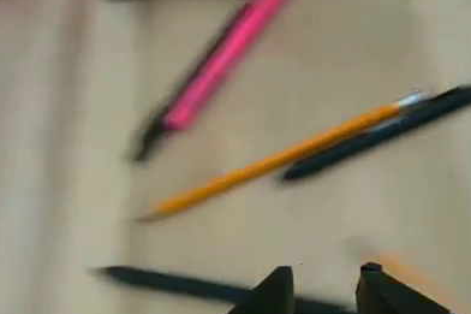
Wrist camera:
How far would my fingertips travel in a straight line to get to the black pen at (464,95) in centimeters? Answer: 18.1
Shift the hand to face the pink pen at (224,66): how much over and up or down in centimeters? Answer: 5.0 left; 5.7 up
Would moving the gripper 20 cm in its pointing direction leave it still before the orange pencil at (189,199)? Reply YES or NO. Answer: NO
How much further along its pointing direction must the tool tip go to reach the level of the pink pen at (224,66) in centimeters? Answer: 17.5
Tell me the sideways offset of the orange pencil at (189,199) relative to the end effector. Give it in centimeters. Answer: 6.5 left
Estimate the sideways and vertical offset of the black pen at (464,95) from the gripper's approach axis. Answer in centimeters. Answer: 9.7 right; 4.1 up
